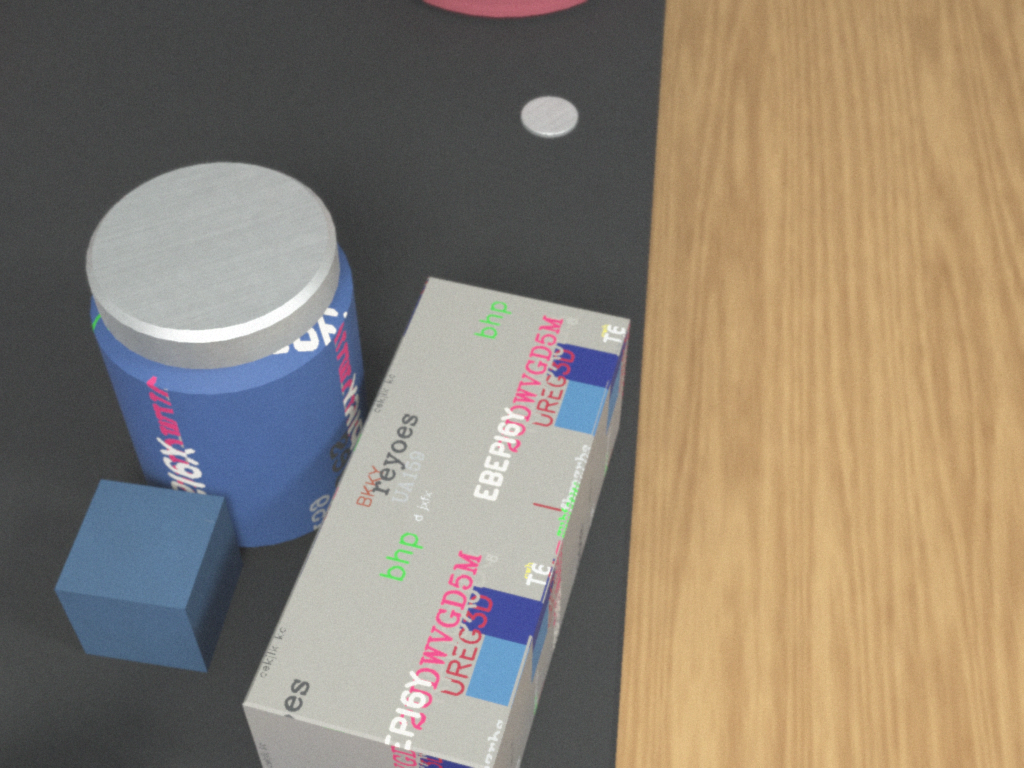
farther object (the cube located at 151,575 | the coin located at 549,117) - the coin
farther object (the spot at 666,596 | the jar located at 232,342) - the spot at 666,596
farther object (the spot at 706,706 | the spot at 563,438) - the spot at 706,706
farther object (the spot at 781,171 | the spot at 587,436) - the spot at 781,171
